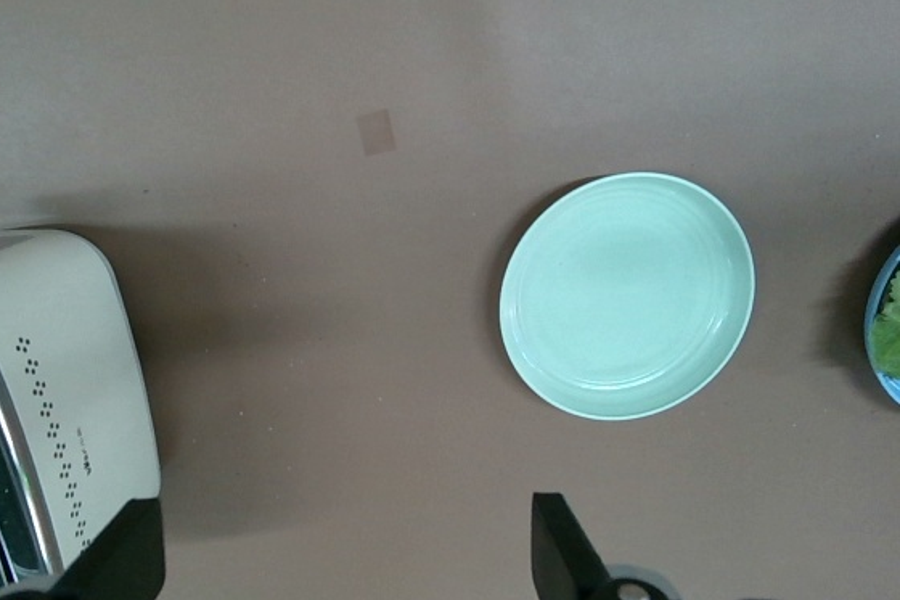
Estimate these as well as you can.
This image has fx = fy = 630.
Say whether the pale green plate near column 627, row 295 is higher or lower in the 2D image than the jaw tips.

higher

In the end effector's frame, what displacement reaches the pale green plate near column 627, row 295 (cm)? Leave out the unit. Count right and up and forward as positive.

(20, 2, 33)

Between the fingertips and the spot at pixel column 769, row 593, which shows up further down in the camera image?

the spot at pixel column 769, row 593

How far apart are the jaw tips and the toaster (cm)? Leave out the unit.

24

